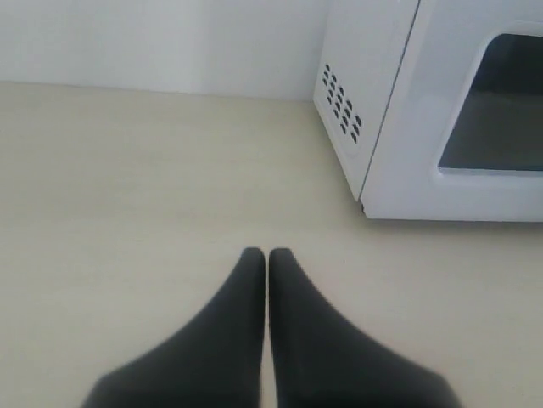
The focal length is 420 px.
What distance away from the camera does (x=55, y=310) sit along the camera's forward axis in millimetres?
313

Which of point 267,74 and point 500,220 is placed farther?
point 267,74

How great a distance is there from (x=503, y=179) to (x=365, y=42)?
0.191 metres

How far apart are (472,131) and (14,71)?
2.038 ft

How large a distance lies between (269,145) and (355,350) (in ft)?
1.613

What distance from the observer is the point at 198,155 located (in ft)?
1.691

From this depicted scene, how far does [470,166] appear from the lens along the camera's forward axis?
0.396m

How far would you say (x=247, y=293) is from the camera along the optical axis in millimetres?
87

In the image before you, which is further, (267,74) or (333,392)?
(267,74)

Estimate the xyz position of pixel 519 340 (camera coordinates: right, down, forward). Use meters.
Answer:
(0.195, 0.121, 0.329)

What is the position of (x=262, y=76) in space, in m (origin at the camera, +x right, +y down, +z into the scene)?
(-0.011, -0.168, 0.645)

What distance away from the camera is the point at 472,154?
388 mm

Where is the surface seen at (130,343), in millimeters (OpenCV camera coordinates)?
(-98, 111, 296)

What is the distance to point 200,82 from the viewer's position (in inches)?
25.48

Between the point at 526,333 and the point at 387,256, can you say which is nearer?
the point at 526,333

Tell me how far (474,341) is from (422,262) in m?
0.085

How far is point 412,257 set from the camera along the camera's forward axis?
1.297 feet

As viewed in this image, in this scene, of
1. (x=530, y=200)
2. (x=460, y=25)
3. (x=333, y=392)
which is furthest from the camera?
(x=530, y=200)

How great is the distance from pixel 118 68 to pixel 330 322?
63.2 centimetres

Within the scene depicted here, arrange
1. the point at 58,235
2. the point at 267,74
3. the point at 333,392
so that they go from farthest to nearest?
the point at 267,74
the point at 58,235
the point at 333,392

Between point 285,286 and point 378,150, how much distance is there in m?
0.316

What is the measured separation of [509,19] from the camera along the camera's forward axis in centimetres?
30.8

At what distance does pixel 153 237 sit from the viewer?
38.7cm
